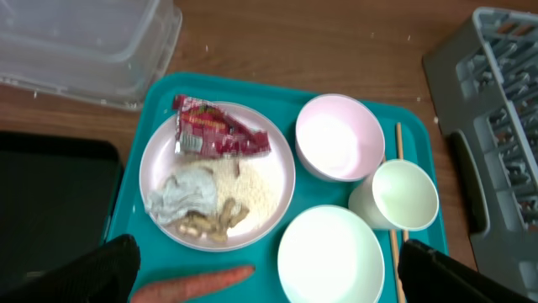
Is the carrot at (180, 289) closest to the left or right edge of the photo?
Left.
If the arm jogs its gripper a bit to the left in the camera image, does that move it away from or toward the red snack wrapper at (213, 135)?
Toward.
